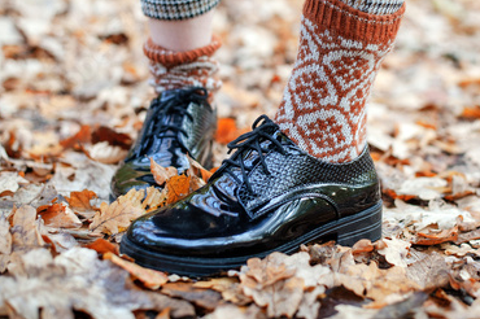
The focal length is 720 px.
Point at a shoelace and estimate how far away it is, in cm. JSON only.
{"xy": [253, 144], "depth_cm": 71.7}
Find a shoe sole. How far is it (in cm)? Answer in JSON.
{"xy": [221, 265], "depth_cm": 66.4}
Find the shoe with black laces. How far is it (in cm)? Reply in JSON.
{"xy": [261, 209], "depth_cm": 68.2}
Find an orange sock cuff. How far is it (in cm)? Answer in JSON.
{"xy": [350, 18], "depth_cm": 66.4}
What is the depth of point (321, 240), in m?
0.723
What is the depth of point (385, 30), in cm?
68.0
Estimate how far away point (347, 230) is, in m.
0.729
